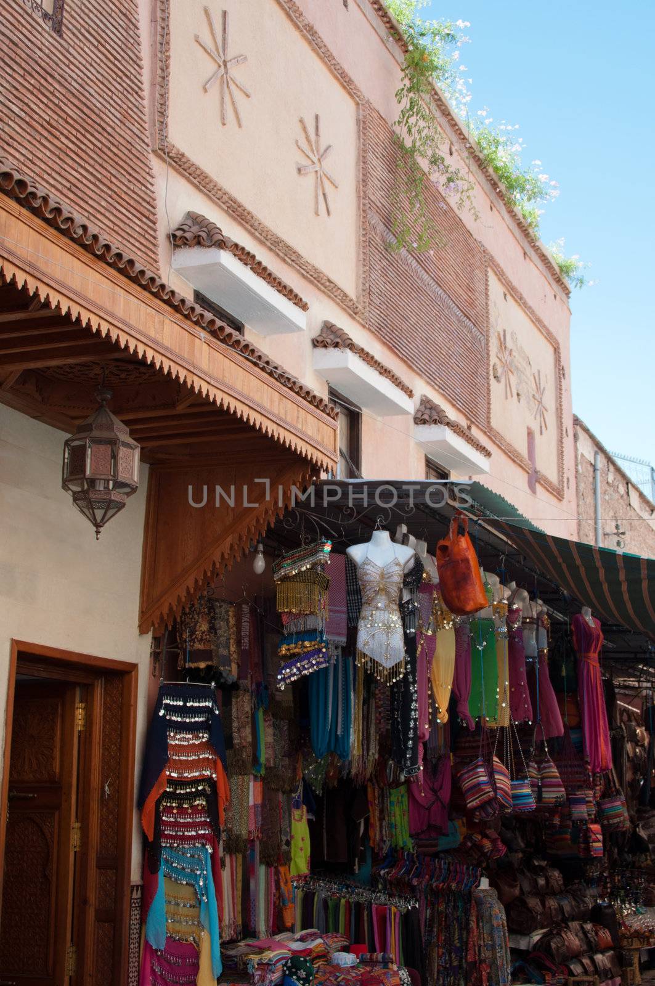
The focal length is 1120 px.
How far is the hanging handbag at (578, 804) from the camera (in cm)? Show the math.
Edges: (577, 791), (580, 821)
Physical size ≈ 27.8 cm
Size in the image = √((580 − 577)² + (821 − 791)²) = 30 px
Depth = focal length × physical size ÷ size in the image = 1120 × 27.8 ÷ 30 = 1037.9 cm
